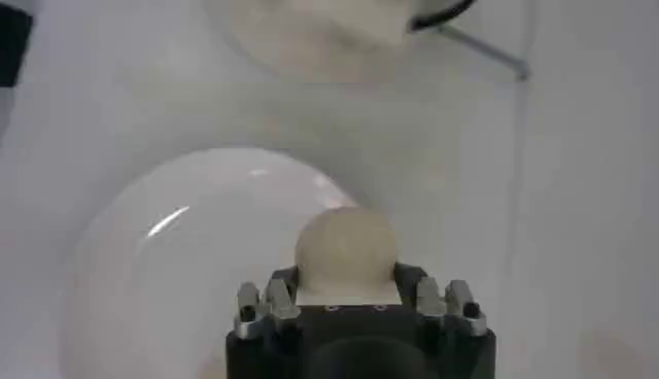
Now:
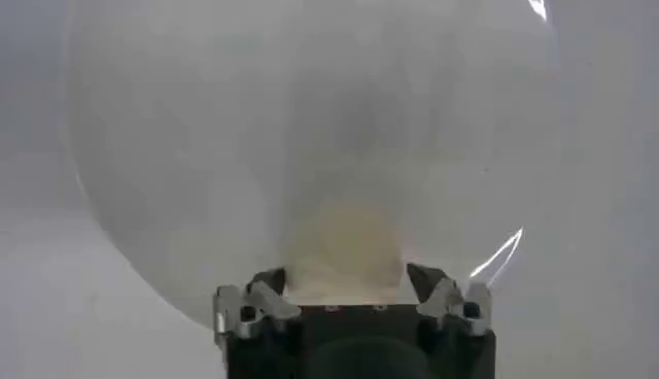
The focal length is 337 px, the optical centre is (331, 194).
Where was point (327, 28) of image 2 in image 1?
[237, 246]
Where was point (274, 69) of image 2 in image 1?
[200, 271]
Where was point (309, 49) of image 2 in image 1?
[224, 259]
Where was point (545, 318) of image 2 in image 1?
out of view
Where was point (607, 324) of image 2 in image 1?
out of view
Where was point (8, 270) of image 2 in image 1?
out of view
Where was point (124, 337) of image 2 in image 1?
out of view
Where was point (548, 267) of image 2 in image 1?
out of view
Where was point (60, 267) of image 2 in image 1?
out of view
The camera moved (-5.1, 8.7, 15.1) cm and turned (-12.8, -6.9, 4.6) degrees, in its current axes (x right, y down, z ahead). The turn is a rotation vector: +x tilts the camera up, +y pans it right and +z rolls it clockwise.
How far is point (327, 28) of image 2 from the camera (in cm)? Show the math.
In image 1: (237, 246)
Lens distortion: small
Corrected for the turn = (237, 246) rotated by (12.8, 6.9, -4.6) degrees = (282, 175)
Parallax in y = 175 - 28 = 147 px
Pixels from centre = 175 - 194 = -19 px
Depth = (focal length * move down - pixels from centre * move ahead) / parallax = (337 * 8.7 - (-19) * 15.1) / 147 = (2931.9 - (-286.9)) / 147 = 3218.8 / 147 = 21.9 cm
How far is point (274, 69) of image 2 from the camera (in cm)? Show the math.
In image 1: (200, 271)
Lens distortion: small
Corrected for the turn = (200, 271) rotated by (12.8, 6.9, -4.6) degrees = (251, 201)
Parallax in y = 201 - 69 = 132 px
Pixels from centre = 201 - 194 = 7 px
Depth = (focal length * move down - pixels from centre * move ahead) / parallax = (337 * 8.7 - 7 * 15.1) / 132 = (2931.9 - 105.7) / 132 = 2826.2 / 132 = 21.4 cm
